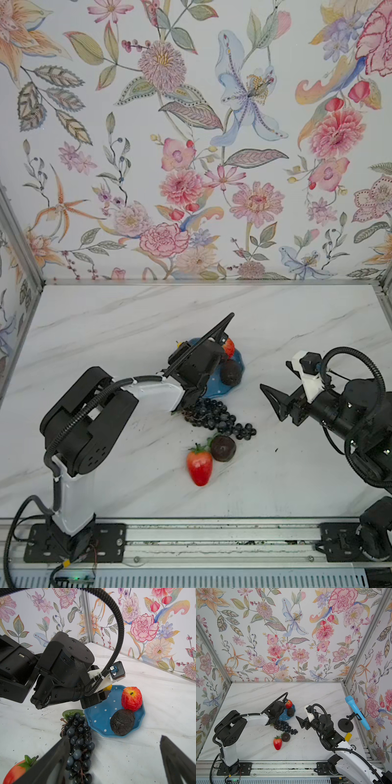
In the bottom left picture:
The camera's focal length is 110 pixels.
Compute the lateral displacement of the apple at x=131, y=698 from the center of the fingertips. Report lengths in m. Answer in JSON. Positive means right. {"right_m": 0.048}
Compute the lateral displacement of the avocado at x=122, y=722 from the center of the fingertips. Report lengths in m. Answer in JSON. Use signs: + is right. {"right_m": 0.019}
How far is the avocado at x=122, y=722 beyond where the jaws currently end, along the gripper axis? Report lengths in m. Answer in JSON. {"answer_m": 0.144}
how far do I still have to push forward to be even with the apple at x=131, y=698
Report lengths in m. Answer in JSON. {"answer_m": 0.209}
